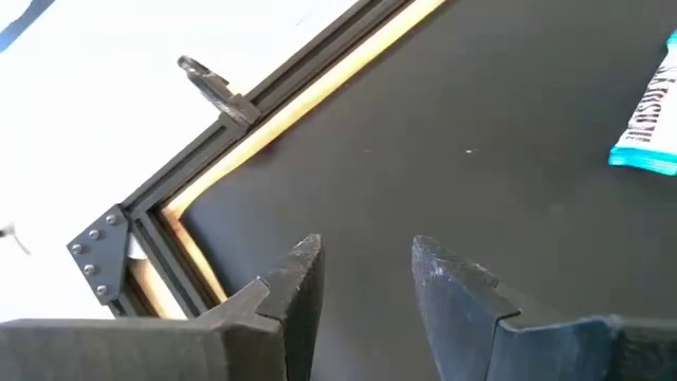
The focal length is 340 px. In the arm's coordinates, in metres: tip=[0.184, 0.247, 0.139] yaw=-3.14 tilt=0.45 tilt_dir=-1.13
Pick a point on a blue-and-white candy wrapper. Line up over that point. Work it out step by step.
Blue-and-white candy wrapper: pixel (645, 148)
Spot straight below the gripper: (395, 230)
Gap right in the picture ≈ 0.157 m
Gap up in the picture ≈ 0.054 m
Picture right, in the arm's axes = (cos(yaw), sin(yaw)) = (cos(-3.14), sin(-3.14)) = (-1.000, -0.002)
Picture up, in the arm's axes = (-sin(yaw), cos(yaw)) = (0.002, -1.000)
Move = gap right · picture right + gap up · picture up = 0.157 · (-1.000, -0.002) + 0.054 · (0.002, -1.000) = (-0.157, -0.054) m
Goal = tip + move = (0.184, 0.247) + (-0.157, -0.054) = (0.027, 0.193) m
Distance to move = √((-0.157)² + (-0.054)²) = 0.166 m
Already lined up (within 0.02 m)? 0.166 ≥ 0.02, so no
